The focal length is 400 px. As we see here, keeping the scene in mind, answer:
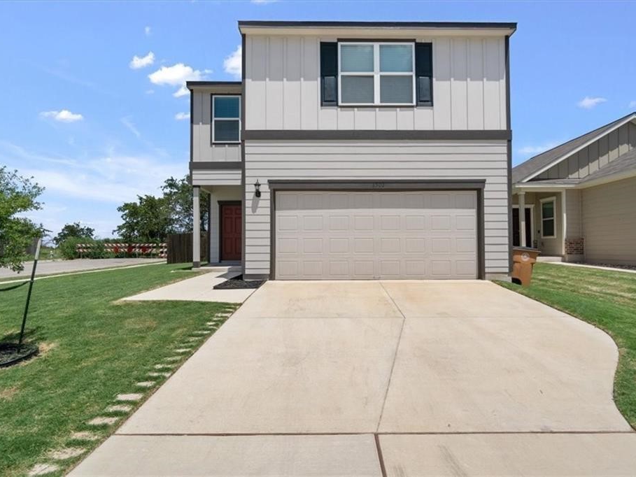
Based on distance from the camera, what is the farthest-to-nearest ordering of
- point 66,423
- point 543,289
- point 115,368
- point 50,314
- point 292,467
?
point 543,289
point 50,314
point 115,368
point 66,423
point 292,467

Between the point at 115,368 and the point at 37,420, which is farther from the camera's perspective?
the point at 115,368

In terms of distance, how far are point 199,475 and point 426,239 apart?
815 cm

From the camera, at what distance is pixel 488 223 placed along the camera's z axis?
31.9 feet

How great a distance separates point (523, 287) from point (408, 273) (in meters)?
2.51

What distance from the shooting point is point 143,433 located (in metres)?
3.01

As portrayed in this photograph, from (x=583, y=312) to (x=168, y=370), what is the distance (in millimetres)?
6023

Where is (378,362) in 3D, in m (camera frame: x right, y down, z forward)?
(0.65, 1.33, 4.34)

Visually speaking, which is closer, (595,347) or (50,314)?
(595,347)

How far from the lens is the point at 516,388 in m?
3.68

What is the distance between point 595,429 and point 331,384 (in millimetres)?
2135

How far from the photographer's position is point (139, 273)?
1393 cm

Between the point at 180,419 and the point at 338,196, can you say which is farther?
the point at 338,196

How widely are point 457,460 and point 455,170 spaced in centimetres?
823

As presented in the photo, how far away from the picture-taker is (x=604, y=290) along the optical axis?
9.03 m

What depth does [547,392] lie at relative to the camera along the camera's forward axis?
142 inches

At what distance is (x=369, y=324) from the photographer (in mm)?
5784

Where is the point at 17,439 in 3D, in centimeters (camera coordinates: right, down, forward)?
(-211, 141, 290)

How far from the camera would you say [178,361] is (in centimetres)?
442

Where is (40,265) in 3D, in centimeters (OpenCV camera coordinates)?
(-1469, 143, 2188)

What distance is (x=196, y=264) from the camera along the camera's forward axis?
1395 centimetres

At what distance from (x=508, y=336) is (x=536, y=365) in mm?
955

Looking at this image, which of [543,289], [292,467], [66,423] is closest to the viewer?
[292,467]
